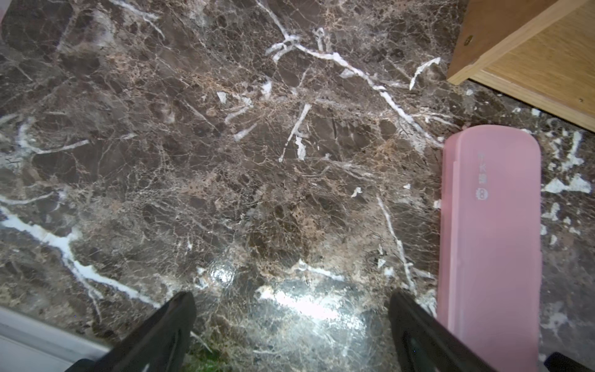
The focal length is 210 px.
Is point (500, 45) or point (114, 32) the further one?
point (114, 32)

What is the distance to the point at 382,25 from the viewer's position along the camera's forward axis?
19.4 centimetres

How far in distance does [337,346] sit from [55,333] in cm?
23.0

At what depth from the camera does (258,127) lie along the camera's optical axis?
7.20 inches

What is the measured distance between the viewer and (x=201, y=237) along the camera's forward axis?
0.575 feet

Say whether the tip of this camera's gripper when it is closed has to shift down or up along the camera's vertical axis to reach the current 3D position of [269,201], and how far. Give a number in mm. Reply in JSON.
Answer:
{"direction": "up", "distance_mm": 37}

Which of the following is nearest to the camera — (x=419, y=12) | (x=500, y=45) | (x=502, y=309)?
(x=500, y=45)

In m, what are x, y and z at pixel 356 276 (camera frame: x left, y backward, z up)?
(-0.056, -0.179, -0.073)

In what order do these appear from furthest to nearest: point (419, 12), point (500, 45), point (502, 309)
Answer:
point (419, 12), point (502, 309), point (500, 45)

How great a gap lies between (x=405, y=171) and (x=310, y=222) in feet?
0.31

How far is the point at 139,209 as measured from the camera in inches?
6.88

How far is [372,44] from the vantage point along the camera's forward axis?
0.631ft

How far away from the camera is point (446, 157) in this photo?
0.19 m

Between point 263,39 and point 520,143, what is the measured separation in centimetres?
24.3

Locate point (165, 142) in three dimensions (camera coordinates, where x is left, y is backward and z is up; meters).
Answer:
(0.108, -0.179, 0.035)

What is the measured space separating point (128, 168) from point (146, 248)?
6.5 centimetres

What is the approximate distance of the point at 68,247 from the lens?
17.1cm

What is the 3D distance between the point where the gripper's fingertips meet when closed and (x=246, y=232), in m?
0.09

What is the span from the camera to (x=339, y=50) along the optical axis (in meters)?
0.19

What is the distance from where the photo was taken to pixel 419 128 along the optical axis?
0.19 m

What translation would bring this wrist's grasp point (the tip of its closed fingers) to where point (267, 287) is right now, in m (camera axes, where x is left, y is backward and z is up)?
(0.020, -0.080, -0.030)

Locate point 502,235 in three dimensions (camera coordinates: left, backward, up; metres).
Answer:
(-0.179, -0.175, -0.040)

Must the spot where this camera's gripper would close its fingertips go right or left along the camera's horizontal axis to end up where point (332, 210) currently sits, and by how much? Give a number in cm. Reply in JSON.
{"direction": "right", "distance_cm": 3.7}

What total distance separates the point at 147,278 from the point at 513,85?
341 millimetres

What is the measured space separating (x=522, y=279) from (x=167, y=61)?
349 mm
